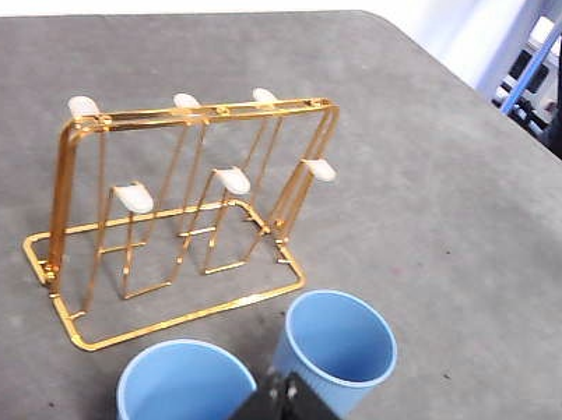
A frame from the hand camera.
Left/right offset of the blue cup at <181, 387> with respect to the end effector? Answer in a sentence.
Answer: Relative to the jaws, the side-to-side position of the blue cup at <181, 387> is 6.7 cm to the left.
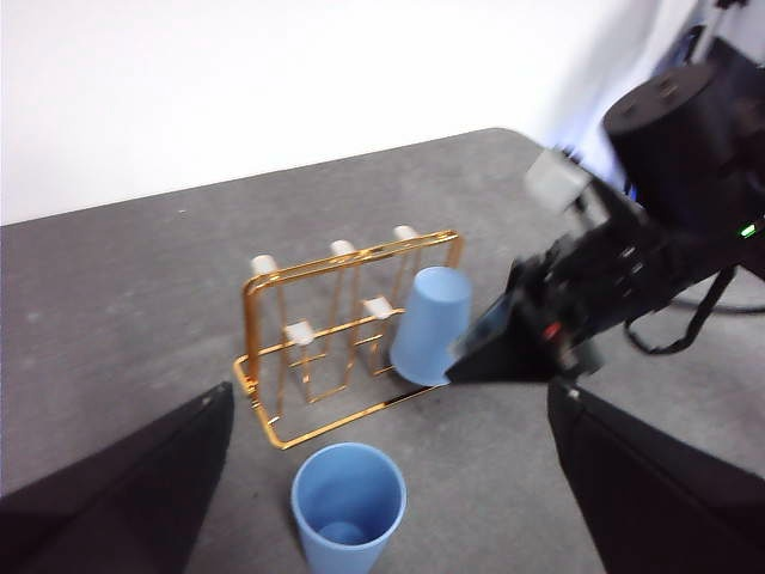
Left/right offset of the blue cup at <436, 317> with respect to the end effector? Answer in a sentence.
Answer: Relative to the jaws, the side-to-side position of the blue cup at <436, 317> is 4.4 cm to the right.
